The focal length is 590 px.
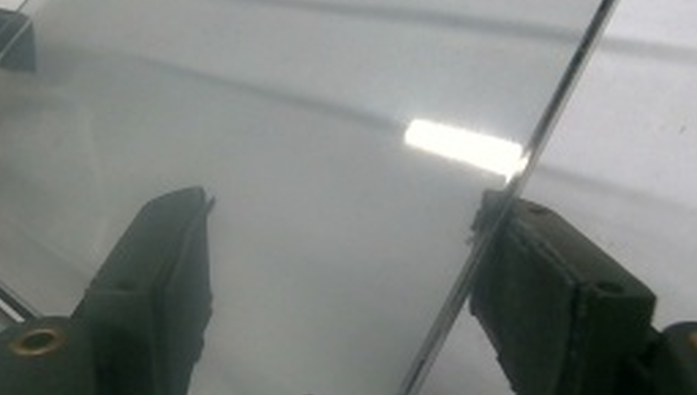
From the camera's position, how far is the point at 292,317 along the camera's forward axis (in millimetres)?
138

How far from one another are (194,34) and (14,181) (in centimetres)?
9.0

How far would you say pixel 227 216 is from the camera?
0.171m

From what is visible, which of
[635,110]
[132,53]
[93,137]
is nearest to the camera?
[635,110]

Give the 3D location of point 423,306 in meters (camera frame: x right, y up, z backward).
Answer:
(0.015, -0.023, -0.125)

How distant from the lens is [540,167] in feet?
0.489

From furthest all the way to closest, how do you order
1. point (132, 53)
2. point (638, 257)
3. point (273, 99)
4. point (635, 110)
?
point (132, 53)
point (273, 99)
point (635, 110)
point (638, 257)

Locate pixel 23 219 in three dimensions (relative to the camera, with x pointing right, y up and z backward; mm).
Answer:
(-116, -8, -201)

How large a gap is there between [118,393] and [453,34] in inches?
5.93

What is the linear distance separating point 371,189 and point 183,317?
8.8 cm

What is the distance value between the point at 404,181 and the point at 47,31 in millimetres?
210

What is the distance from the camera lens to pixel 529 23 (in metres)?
0.180

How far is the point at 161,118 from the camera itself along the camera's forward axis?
8.28 inches

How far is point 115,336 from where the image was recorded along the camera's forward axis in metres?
0.068

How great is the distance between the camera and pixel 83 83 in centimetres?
24.0

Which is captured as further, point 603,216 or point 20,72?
point 20,72

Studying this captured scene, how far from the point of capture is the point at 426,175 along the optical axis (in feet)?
0.513

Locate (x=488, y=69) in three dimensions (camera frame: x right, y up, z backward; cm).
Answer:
(3.9, 3.6, -17.4)

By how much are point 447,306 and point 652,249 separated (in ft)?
0.160

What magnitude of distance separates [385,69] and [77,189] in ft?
0.373

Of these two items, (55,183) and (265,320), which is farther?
(55,183)

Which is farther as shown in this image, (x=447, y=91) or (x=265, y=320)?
(x=447, y=91)

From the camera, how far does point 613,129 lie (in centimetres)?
15.3
